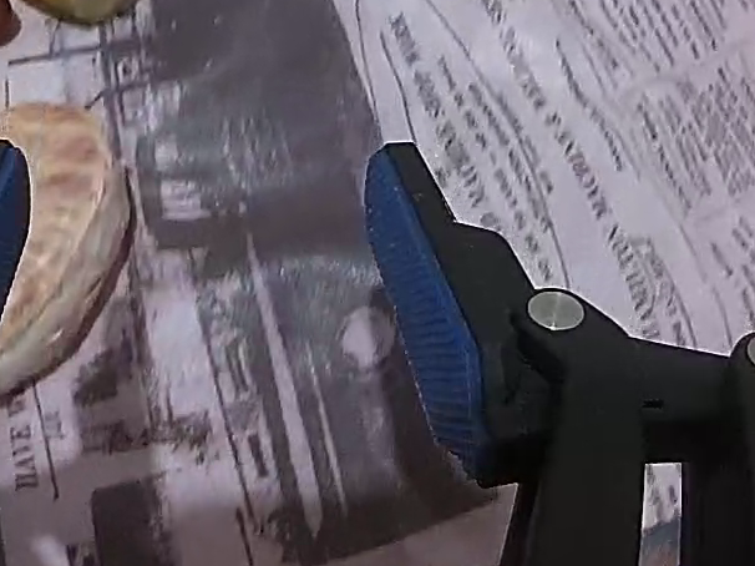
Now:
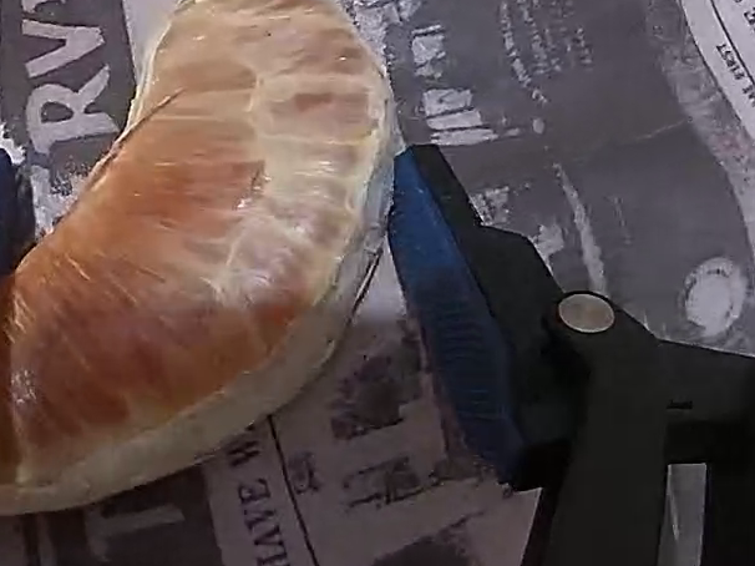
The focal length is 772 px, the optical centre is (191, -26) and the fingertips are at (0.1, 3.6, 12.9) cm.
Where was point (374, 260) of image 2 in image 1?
[102, 288]
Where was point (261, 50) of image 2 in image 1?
[39, 147]
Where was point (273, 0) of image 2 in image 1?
[53, 116]
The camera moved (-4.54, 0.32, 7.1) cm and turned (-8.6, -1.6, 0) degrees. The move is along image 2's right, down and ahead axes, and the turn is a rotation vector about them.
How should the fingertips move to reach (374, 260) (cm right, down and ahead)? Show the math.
In image 1: (102, 288)
Lens distortion: too large to triangulate
Estimated depth ≈ 11.3 cm
Right of the camera ≈ 2.9 cm
Down from the camera ≈ 4.5 cm
From the fingertips = (right, down, depth) - fingertips = (2.9, 4.5, 11.3) - (0.1, 3.6, 12.9) = (2.8, 0.9, -1.6) cm
Between the fingers? maybe
